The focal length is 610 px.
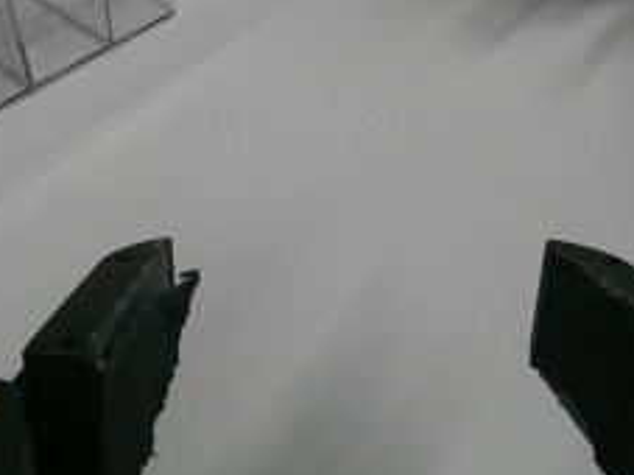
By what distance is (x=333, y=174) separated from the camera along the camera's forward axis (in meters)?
0.239

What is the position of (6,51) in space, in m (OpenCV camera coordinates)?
(-0.116, -0.069, 0.223)

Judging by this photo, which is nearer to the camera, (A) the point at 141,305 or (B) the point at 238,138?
(A) the point at 141,305

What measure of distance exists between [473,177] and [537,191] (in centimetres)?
2.7

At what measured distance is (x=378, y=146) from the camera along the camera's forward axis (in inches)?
9.93

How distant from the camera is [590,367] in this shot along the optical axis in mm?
85

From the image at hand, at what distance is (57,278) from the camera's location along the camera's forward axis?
0.192m

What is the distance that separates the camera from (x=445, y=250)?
224mm

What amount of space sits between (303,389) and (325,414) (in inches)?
0.40

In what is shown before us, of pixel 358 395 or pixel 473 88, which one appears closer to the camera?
pixel 358 395

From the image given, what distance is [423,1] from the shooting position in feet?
1.075

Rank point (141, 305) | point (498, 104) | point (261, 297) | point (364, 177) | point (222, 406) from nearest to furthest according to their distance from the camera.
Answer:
1. point (141, 305)
2. point (222, 406)
3. point (261, 297)
4. point (364, 177)
5. point (498, 104)

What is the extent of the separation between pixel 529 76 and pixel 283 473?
226 mm

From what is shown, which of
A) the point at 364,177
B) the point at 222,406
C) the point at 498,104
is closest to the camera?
the point at 222,406

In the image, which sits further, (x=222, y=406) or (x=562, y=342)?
(x=222, y=406)

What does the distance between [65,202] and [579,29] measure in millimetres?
281

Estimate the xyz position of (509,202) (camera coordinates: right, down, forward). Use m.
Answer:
(0.077, -0.014, 0.244)

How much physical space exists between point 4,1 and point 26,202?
0.071m

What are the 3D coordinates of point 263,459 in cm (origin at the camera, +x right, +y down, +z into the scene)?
(-1.5, 6.2, 16.8)

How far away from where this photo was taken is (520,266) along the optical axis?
22.5cm

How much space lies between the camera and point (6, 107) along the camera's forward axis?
235 mm

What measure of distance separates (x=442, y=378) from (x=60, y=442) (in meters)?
0.142

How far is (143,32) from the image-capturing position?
27.6 cm
